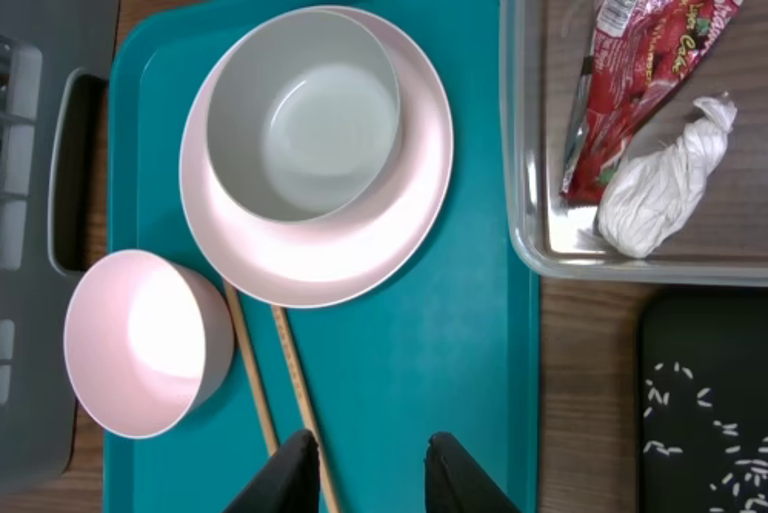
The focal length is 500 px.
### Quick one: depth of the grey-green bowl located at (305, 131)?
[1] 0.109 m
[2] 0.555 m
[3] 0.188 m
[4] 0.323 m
4

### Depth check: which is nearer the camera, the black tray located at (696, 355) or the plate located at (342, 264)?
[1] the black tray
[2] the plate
1

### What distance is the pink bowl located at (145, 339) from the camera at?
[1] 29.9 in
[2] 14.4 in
2

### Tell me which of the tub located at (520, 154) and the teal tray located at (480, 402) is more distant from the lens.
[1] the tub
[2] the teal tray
2

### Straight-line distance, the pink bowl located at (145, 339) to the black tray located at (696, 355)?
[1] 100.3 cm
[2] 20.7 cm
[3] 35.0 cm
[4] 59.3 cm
3

